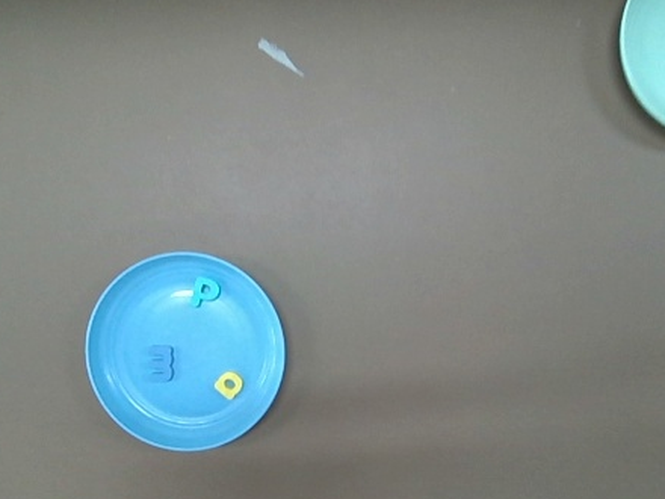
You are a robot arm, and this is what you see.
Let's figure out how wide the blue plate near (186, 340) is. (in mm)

I'd estimate 196 millimeters.

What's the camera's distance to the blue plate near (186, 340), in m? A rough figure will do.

The depth is 0.59 meters.

